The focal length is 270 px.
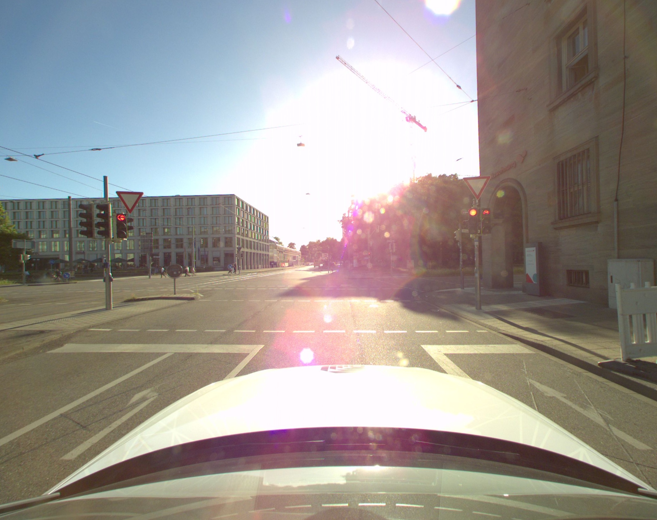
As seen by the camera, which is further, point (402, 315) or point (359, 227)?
point (359, 227)

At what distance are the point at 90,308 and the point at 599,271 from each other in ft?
55.2

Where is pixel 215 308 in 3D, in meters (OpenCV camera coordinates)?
(-3.94, 1.67, 9.64)

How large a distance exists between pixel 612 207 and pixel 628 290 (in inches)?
218

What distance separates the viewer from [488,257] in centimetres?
1358

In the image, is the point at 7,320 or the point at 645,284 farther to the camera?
the point at 7,320

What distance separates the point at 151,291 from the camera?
1706cm

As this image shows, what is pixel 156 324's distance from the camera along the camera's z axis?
23.3 feet

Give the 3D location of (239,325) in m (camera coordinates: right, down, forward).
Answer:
(-2.27, 1.64, 7.03)

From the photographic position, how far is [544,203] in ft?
31.6

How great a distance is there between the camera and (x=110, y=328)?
6882 millimetres

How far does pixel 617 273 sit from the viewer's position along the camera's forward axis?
6.71 m

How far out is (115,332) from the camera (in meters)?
6.46

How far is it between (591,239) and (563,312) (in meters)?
2.73

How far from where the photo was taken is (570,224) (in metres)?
8.41

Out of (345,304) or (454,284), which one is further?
(454,284)

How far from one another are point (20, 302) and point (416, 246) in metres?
41.2

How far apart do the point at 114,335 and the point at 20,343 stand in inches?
54.6

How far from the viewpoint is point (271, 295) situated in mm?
13713

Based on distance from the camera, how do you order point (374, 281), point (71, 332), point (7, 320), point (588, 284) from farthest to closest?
1. point (374, 281)
2. point (7, 320)
3. point (588, 284)
4. point (71, 332)

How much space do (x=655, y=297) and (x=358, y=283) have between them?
655 inches

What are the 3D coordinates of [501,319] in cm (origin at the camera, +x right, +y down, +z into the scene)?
(450, 152, 687)

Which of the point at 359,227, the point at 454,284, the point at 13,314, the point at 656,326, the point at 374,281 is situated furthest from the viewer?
the point at 359,227
